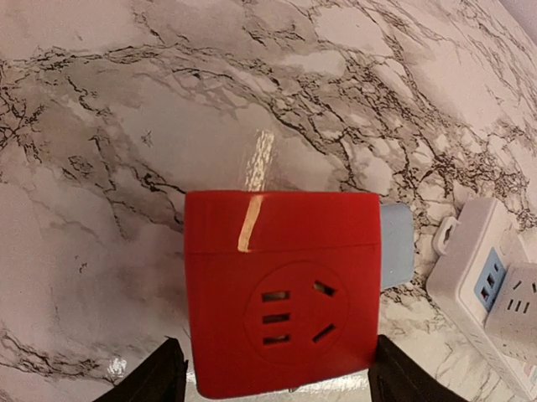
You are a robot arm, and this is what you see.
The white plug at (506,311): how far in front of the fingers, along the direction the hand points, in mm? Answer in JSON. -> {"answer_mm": 28}
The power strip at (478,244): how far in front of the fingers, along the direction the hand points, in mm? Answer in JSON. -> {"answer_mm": 56}
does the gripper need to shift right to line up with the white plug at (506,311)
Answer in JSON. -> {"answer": true}
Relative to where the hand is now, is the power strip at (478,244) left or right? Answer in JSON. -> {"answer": "right"}
